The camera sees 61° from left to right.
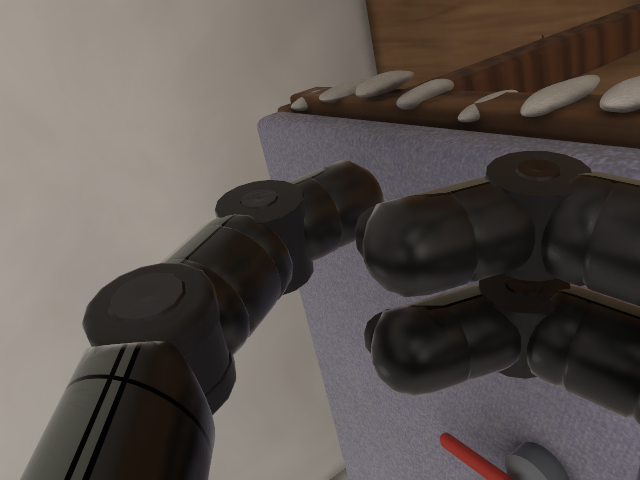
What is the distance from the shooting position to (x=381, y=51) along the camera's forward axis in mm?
1448

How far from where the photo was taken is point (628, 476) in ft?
1.14

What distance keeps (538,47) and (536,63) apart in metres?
0.03

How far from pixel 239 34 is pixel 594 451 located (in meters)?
1.14

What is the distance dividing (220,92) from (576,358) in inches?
49.46

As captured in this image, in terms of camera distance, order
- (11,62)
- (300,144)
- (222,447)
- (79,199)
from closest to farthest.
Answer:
(300,144) → (11,62) → (79,199) → (222,447)

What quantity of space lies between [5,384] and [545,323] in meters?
1.30

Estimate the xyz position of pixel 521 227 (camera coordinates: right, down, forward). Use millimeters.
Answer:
(30, -2, 82)

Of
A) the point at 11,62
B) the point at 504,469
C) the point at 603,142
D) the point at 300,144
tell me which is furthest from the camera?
the point at 11,62

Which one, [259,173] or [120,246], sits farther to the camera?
[259,173]

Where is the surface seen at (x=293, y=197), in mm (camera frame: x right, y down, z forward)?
(-5, -9, 110)

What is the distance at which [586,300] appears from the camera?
93mm

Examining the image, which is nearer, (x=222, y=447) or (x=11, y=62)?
(x=11, y=62)

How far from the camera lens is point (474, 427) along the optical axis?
18.59 inches

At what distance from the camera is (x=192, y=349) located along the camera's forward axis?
8.2 centimetres

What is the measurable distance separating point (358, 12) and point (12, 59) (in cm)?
82.6

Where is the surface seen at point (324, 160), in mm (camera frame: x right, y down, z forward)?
(4, -73, 499)

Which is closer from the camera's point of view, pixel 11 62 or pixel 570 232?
pixel 570 232

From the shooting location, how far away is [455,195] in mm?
84

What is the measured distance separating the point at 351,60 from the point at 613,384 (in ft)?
4.74

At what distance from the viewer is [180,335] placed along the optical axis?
0.08 meters

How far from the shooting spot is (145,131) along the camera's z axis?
118.7cm

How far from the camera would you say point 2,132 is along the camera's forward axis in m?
1.04
